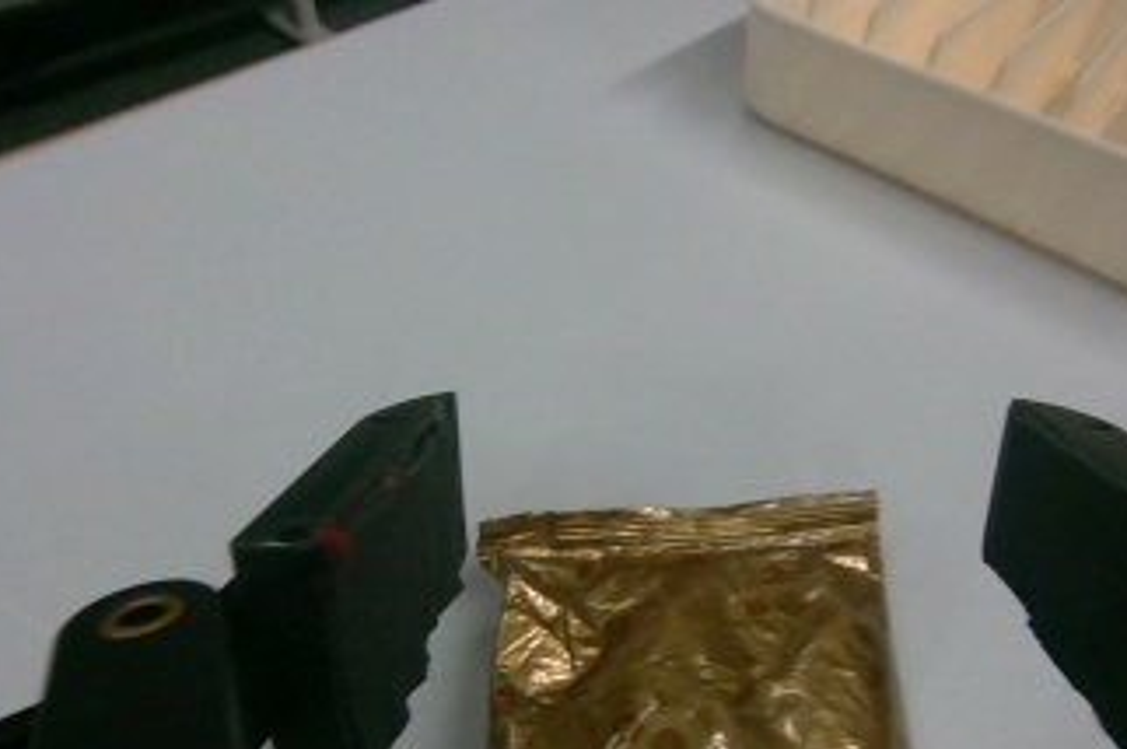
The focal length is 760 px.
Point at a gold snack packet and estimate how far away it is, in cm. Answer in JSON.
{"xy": [698, 722], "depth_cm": 14.5}
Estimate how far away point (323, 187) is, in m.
0.283
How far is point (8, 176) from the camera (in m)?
0.272
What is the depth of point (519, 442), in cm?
21.6
